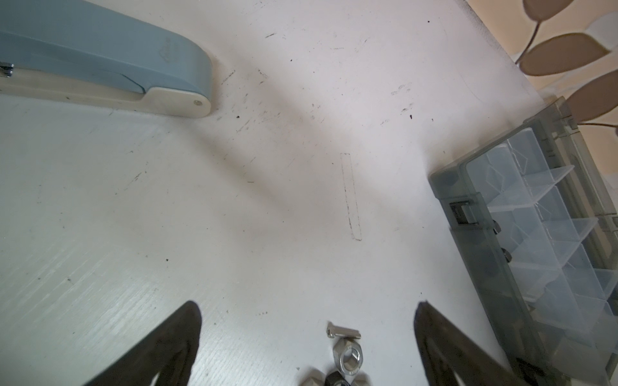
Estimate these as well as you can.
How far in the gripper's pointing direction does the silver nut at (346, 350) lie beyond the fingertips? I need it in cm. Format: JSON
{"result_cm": 5.0}
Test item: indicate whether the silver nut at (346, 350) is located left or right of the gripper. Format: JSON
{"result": "right"}
